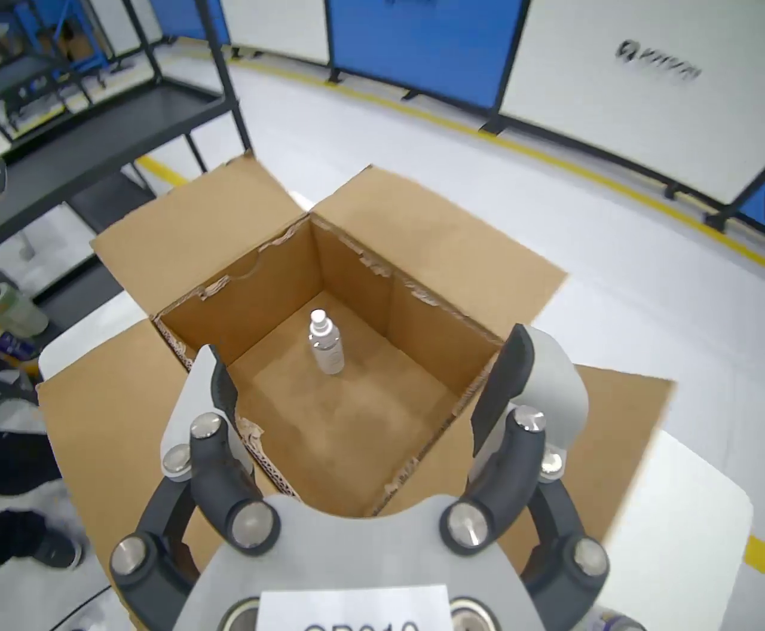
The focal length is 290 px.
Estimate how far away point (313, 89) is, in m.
2.235
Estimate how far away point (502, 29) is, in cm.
153.7
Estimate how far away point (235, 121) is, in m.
0.655
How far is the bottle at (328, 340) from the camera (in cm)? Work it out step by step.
Actual span ≈ 3.6 cm
Endpoints: (311, 345), (340, 338)
Apparent span = √((340 - 311)² + (345 - 338)²) = 30 px
Distance from the camera = focal length · actual span / apparent span = 290 · 3.6 / 30 = 34.8 cm
